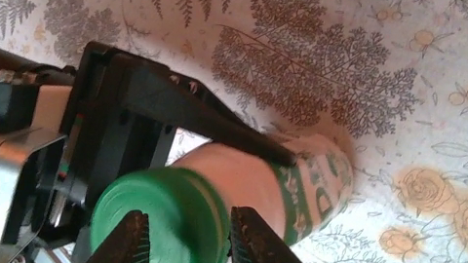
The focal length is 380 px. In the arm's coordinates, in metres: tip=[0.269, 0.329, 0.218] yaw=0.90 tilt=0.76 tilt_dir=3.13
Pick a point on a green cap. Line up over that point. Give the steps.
Green cap: pixel (187, 213)
Where the gripper would land: (205, 220)
Offset right in the picture ~ -0.004 m
Offset up in the picture ~ 0.002 m
Picture right, in the arm's axes = (cos(yaw), sin(yaw)) = (cos(0.90), sin(0.90)) = (0.622, 0.783)
Picture up, in the arm's axes = (-sin(yaw), cos(yaw)) = (-0.783, 0.622)
Move = offset right * picture right + offset up * picture up = -0.004 * (0.622, 0.783) + 0.002 * (-0.783, 0.622) = (-0.004, -0.002) m
New position = tip + move = (0.269, 0.329) + (-0.004, -0.002) = (0.265, 0.327) m
Length of the move = sqrt((-0.004)**2 + (-0.002)**2) = 0.004 m
Lined up before moving (within 0.02 m)? 0.004 < 0.02, so yes
